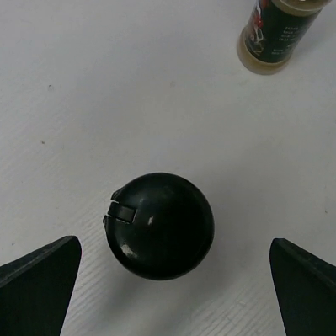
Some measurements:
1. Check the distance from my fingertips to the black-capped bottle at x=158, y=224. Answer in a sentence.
The straight-line distance between the gripper tips and the black-capped bottle at x=158, y=224 is 3.1 centimetres.
